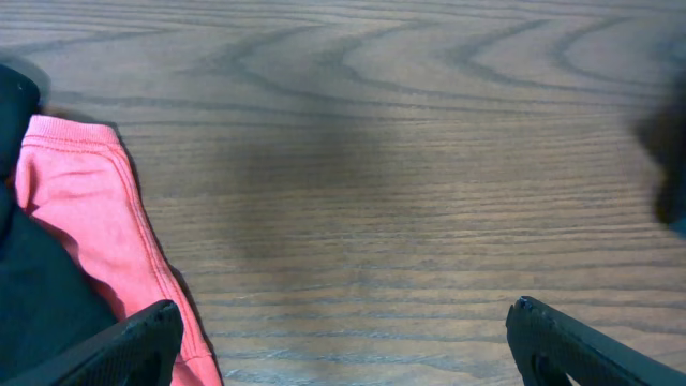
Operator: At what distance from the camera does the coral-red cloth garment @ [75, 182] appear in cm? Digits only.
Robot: 23.3
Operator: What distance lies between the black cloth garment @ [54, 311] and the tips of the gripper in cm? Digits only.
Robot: 20.5
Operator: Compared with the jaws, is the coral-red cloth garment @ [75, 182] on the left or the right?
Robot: left
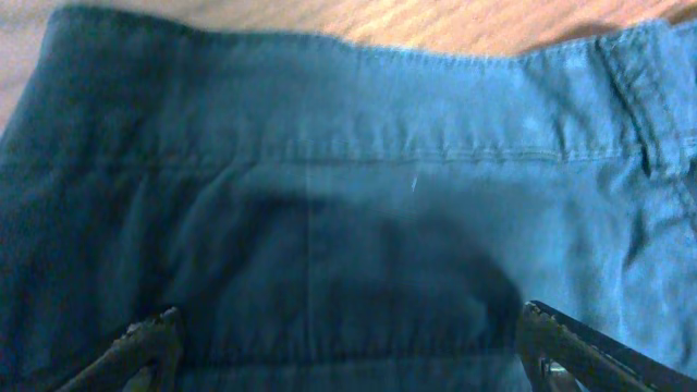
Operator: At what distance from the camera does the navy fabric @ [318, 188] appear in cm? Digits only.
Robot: 10.6
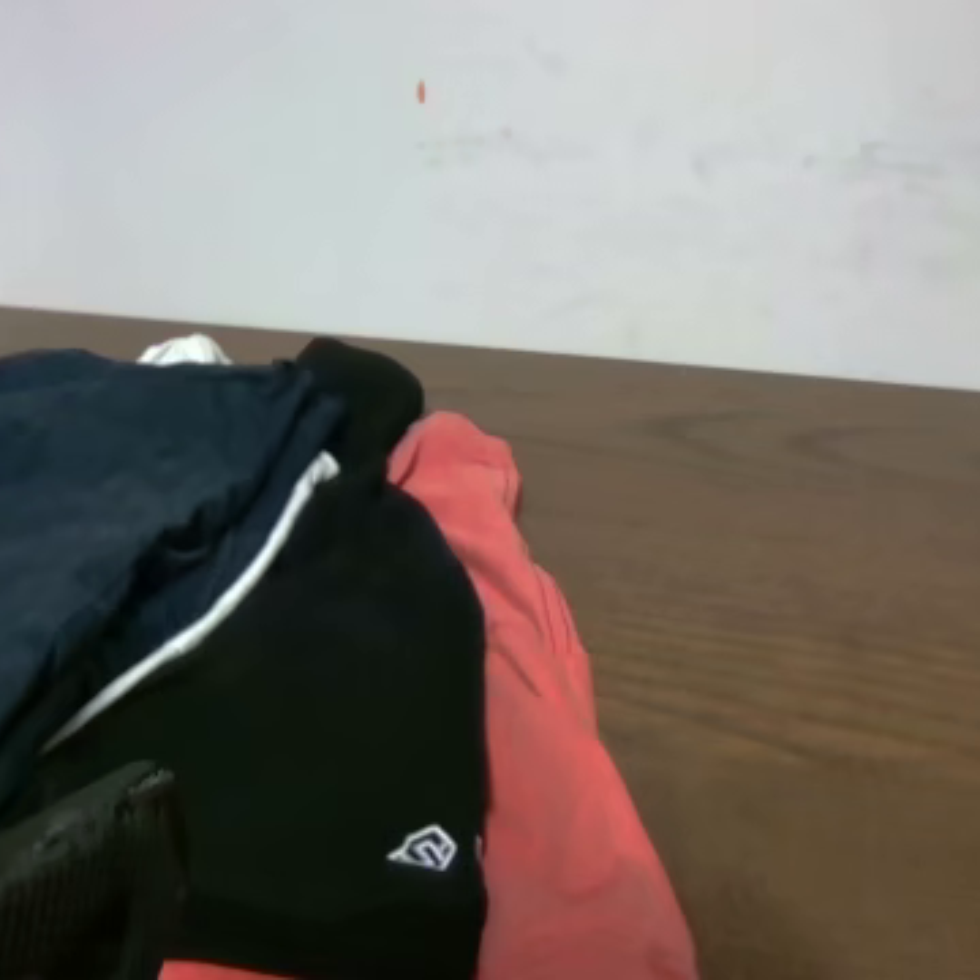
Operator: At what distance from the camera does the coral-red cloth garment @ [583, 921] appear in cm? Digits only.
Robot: 24.7
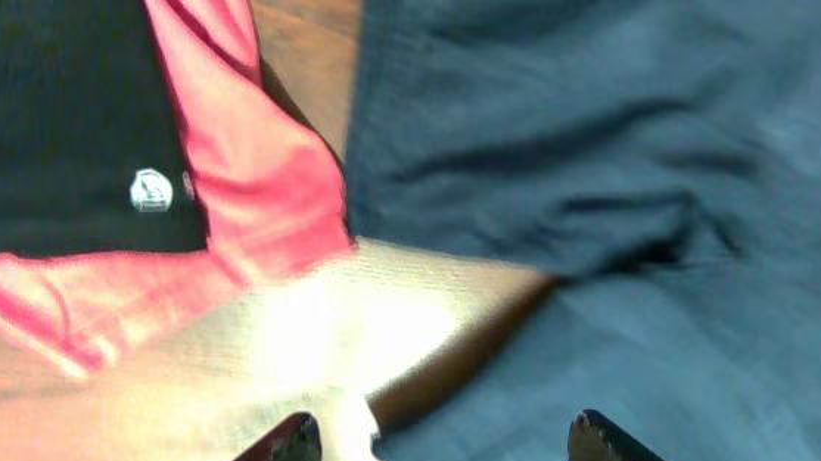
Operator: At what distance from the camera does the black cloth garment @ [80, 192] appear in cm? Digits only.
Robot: 22.0
